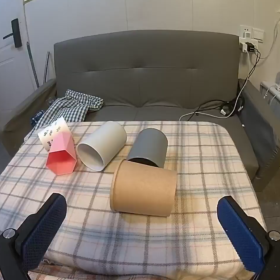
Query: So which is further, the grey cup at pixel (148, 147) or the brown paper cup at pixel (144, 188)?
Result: the grey cup
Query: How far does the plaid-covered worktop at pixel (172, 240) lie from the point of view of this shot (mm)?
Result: 235 mm
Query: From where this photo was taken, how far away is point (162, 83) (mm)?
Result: 980 mm
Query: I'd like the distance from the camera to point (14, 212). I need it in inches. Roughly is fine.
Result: 11 in
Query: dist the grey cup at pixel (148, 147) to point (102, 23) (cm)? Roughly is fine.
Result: 100 cm
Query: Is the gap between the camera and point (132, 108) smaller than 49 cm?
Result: no
